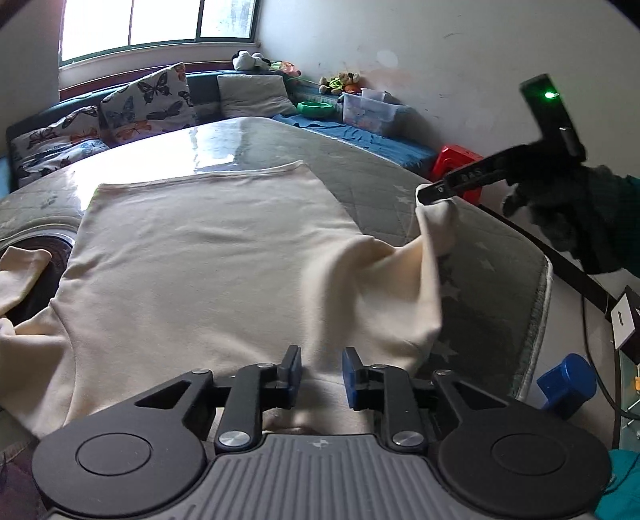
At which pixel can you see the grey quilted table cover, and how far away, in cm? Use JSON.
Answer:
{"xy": [380, 176], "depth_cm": 42.1}

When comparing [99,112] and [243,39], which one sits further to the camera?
[243,39]

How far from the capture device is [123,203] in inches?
10.49

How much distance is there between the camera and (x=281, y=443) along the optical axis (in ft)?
0.202

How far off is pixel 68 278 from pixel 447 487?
0.276m

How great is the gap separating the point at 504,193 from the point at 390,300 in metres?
1.953

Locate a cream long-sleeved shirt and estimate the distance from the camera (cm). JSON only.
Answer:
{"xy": [200, 260], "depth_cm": 21.6}

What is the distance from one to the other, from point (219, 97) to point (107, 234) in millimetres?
2084

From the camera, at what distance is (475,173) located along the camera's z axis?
21.6 centimetres

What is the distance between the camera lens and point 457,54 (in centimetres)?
136.5

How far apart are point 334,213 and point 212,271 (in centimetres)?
14.5

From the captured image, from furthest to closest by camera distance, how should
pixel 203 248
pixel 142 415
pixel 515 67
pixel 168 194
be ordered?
pixel 515 67 > pixel 168 194 > pixel 203 248 > pixel 142 415

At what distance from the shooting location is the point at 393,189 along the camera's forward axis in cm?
39.2

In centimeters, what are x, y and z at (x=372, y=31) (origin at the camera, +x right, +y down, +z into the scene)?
(37.2, -188.1, 162.2)

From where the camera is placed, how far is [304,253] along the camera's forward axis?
23.8 cm

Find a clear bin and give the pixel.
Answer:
(368, 108)

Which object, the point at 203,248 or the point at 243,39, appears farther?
the point at 243,39

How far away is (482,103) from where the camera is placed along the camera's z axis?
1453 millimetres

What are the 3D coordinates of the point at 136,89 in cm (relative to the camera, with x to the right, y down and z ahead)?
(-112.2, -116.0, 125.1)

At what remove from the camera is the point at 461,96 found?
1513 millimetres
